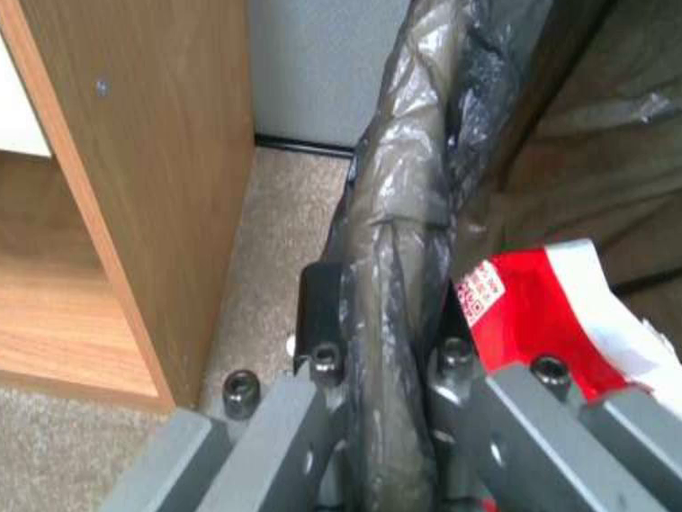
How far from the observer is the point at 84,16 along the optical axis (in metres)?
0.203

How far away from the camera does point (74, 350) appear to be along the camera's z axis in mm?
385

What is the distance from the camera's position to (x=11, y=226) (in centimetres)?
43.2

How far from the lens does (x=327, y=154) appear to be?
613 mm

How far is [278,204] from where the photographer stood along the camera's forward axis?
22.40 inches

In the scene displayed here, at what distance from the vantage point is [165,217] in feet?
1.064

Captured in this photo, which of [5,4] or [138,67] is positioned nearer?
[5,4]

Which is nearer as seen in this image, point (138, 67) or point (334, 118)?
point (138, 67)

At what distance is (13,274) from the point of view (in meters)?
0.410

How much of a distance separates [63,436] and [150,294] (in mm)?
204

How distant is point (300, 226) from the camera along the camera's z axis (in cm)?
55.7

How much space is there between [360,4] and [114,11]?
1.018 feet

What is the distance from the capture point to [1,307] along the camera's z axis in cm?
39.5

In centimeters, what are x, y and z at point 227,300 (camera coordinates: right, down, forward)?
(-13.0, 3.7, 49.9)

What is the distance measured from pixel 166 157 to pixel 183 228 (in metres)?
0.059

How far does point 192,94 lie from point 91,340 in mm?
192

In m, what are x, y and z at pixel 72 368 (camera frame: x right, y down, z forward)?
(-0.236, 0.074, 0.379)

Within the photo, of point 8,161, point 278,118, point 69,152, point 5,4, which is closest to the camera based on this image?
point 5,4

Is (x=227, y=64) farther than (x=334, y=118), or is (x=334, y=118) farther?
(x=334, y=118)

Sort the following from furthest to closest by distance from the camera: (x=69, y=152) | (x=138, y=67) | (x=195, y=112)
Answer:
1. (x=195, y=112)
2. (x=138, y=67)
3. (x=69, y=152)

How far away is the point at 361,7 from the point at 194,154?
233 mm

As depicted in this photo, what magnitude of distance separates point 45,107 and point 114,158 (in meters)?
0.056

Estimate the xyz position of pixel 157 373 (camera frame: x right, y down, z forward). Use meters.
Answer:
(-0.148, 0.071, 0.350)
